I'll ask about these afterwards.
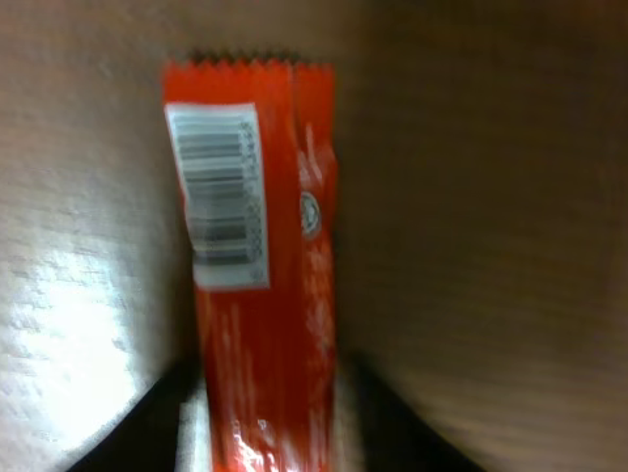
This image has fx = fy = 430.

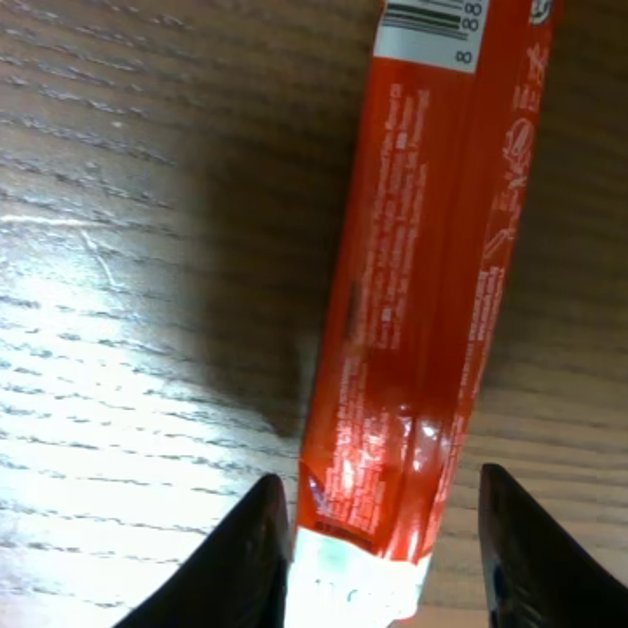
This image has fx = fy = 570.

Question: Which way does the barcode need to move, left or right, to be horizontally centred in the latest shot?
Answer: Left

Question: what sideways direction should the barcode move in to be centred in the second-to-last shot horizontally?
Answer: Right

